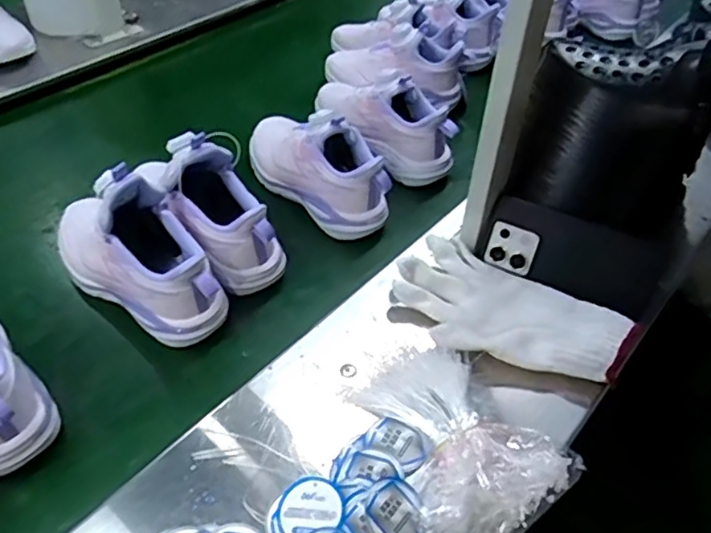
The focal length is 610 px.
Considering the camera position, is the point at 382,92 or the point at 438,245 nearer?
the point at 438,245

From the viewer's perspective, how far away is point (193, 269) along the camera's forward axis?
51.6 centimetres

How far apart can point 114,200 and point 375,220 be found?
27.0 centimetres

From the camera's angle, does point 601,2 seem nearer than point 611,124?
No

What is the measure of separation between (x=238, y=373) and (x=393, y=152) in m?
0.339

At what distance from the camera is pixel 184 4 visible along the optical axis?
1045 mm

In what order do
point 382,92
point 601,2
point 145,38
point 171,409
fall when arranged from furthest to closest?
point 601,2
point 145,38
point 382,92
point 171,409

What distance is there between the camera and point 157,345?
57.3cm

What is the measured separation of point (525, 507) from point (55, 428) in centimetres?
37.0

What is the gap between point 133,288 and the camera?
1.810ft

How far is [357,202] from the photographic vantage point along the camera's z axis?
0.653 m

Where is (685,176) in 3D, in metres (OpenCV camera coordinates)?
(0.405, -0.110, 0.747)

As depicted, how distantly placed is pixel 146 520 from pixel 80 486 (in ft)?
0.277

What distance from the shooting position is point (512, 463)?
452 millimetres

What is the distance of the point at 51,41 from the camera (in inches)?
36.09

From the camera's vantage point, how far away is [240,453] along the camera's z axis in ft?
1.559

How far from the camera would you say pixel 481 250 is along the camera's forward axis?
621 mm

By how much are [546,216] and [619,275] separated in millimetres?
89

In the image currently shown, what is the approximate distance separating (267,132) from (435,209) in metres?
0.222

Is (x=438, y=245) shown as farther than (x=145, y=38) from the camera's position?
No

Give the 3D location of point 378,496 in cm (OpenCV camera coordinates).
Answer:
(1.7, 16.3, 43.4)

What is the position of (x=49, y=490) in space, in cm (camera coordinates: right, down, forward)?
(-23.9, 17.6, 48.5)

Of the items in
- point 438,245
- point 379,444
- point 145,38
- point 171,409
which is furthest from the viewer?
point 145,38
